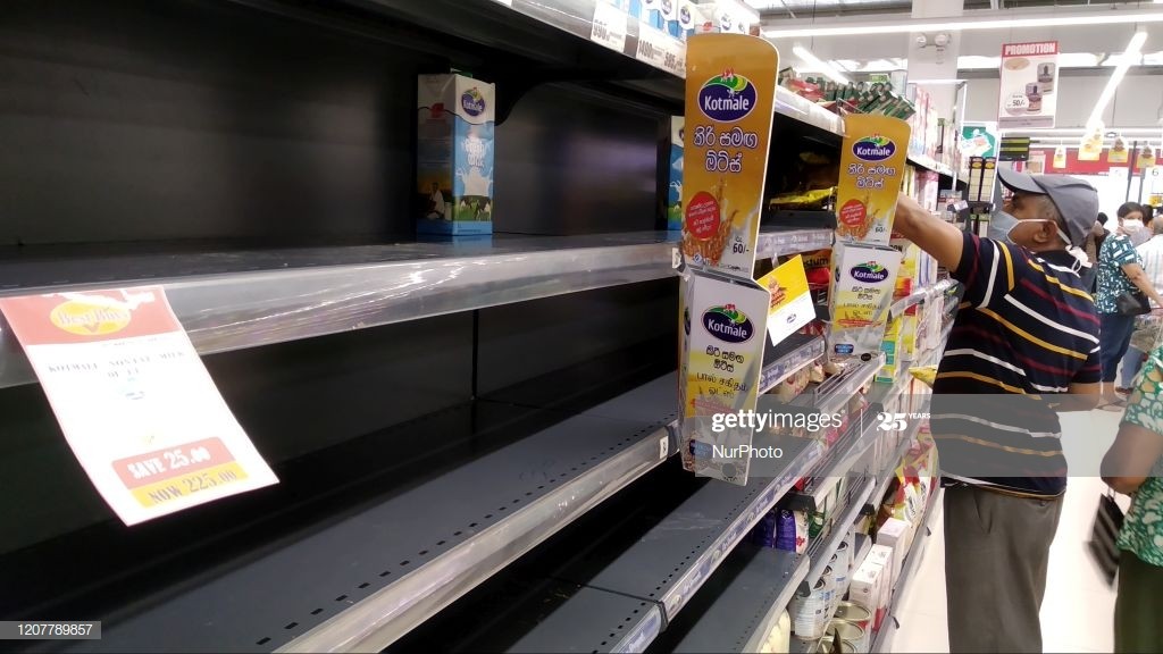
camera-nearest of the black handbag at (1106, 536) and the milk carton on shelf at (454, 154)	The milk carton on shelf
camera-nearest of the spot at (232, 91) and the shopper in background at (1010, 366)	The spot at (232, 91)
camera-nearest of the gray baseball cap and the spot at (567, 338)	The spot at (567, 338)
camera-nearest of the spot at (203, 323) and the spot at (498, 366)	The spot at (203, 323)
distance the spot at (203, 323) to the gray baseball cap at (1061, 196)	200 centimeters
d(the milk carton on shelf at (454, 154), the black handbag at (1106, 536))	165 centimeters
